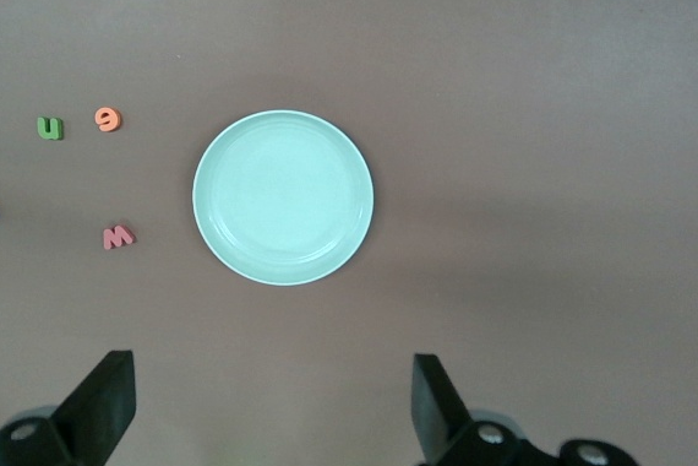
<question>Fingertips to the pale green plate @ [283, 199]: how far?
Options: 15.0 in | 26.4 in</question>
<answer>15.0 in</answer>
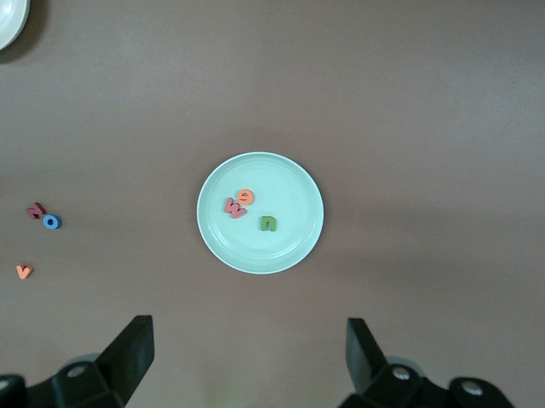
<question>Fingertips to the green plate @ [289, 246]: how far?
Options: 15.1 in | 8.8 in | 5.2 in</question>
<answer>15.1 in</answer>
